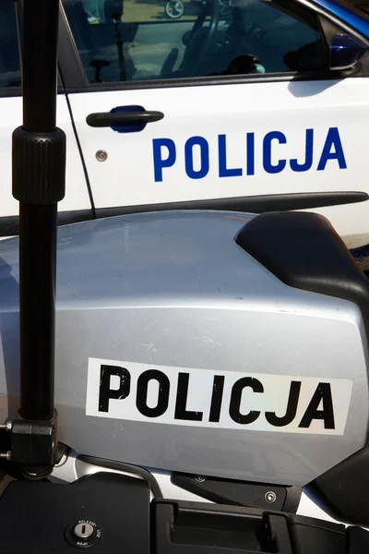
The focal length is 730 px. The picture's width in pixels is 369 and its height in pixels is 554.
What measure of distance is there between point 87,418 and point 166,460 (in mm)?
135

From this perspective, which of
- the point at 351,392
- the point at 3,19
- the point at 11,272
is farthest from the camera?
the point at 3,19

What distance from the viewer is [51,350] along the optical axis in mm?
964

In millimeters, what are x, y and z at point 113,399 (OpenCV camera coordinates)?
(-104, 180, 1070)

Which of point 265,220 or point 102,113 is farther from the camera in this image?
point 102,113

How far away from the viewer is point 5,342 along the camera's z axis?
3.60 ft

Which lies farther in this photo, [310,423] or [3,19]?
[3,19]

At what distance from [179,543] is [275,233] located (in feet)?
1.77

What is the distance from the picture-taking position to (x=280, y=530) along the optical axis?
102 centimetres

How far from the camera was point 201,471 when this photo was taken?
1.10 meters

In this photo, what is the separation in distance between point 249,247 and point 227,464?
376 millimetres

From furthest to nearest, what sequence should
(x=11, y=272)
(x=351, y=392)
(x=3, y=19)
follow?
1. (x=3, y=19)
2. (x=11, y=272)
3. (x=351, y=392)

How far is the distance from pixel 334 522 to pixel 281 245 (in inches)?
17.4

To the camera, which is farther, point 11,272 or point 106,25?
point 106,25

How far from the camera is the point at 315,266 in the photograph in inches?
44.4

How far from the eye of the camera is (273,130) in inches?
115

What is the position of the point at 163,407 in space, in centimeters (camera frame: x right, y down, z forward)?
(-3, 19, 107)

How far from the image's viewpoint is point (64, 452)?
3.60 ft

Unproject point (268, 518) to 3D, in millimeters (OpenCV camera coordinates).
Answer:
(121, 345, 1040)

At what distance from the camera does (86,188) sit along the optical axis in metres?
2.92

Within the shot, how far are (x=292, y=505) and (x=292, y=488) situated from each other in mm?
25

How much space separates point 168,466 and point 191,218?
601 millimetres

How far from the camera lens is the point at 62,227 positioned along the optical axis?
158cm
